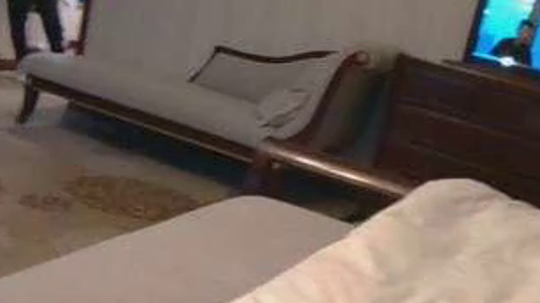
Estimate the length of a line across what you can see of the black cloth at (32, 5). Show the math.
Actual size ≈ 34.3 cm
Opposite edges: (7, 9), (56, 3)
Apparent size = √((56 − 7)² + (9 − 3)²) = 49 px
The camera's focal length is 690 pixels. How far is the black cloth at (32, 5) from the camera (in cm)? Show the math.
Depth = focal length × actual size / apparent size = 690 × 34.3 / 49 = 483.0 cm
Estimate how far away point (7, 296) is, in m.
1.014
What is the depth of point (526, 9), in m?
3.495
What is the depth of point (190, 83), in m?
3.950
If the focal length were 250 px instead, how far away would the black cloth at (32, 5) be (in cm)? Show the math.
Depth = focal length × actual size / apparent size = 250 × 34.3 / 49 = 175.0 cm
